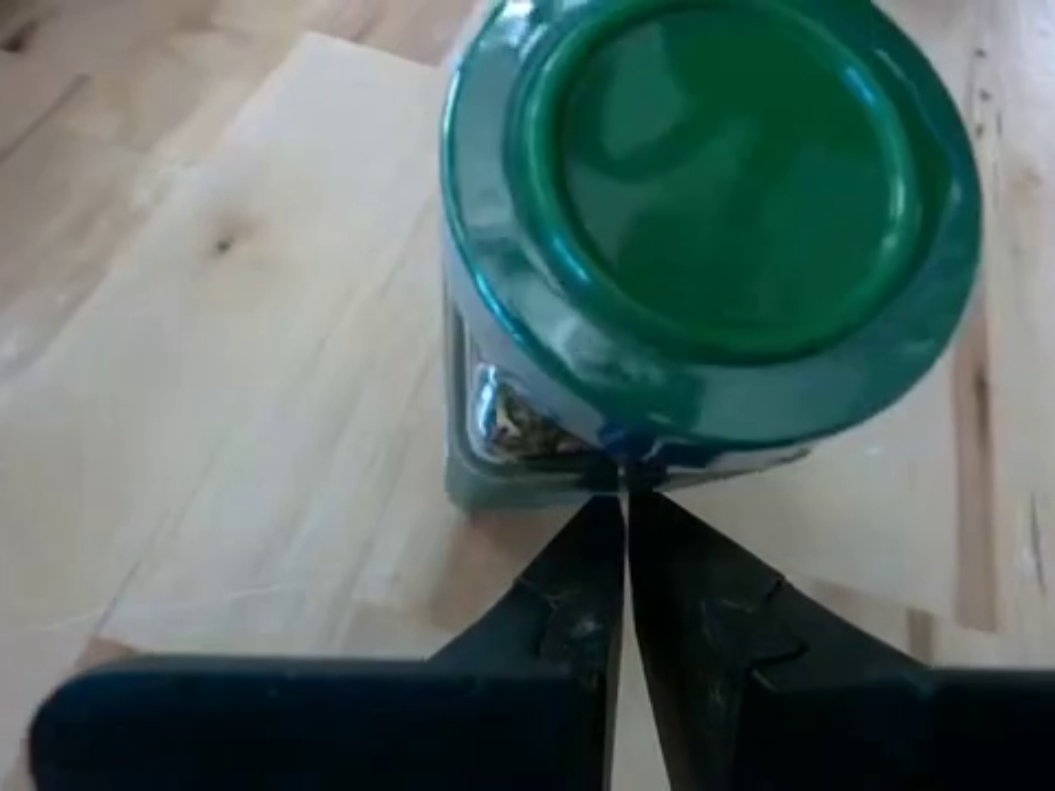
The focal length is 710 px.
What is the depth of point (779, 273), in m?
0.06
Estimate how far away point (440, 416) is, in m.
0.16
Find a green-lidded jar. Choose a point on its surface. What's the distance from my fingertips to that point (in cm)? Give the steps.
Where the fingertips would meet: pixel (618, 525), depth ≈ 11.0 cm
Green-lidded jar: pixel (711, 174), depth ≈ 5.7 cm
Ahead = object depth − fingertip depth = 5.7 − 11.0 = -5.3 cm
Right of the fingertips ≈ 0.3 cm
Down from the fingertips ≈ -3.7 cm
Distance = √(ahead² + right² + down²) = √((-5.3)² + 0.3² + (-3.7)²) = 6.5 cm
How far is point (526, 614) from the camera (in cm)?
6.7
